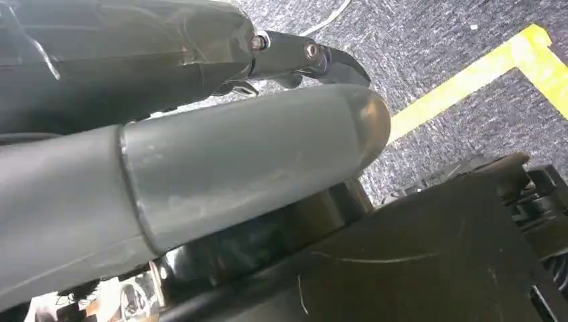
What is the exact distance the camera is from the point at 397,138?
1.811ft

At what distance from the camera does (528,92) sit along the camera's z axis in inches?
17.38

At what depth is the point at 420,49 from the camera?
1.707 feet

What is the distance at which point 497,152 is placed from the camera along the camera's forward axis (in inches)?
18.52

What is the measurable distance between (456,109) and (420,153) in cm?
9.5

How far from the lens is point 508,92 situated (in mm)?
456

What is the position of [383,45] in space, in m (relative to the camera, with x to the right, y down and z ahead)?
(0.178, -0.233, 0.554)

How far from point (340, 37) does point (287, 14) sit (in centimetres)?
15.3

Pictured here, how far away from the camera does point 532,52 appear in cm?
43.5

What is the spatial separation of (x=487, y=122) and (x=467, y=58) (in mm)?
113

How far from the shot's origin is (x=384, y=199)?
560 mm

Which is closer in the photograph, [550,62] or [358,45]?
[550,62]

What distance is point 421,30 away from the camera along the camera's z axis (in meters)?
0.517

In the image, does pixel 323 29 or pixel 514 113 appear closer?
pixel 514 113

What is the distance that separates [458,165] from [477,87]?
13.3cm

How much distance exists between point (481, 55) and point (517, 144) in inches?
6.15

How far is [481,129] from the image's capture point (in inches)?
18.88

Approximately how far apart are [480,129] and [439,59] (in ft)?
0.463

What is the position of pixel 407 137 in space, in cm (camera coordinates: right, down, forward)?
(21.9, -5.5, 54.2)

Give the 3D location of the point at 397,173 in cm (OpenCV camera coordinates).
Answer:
(20.6, 1.4, 55.7)
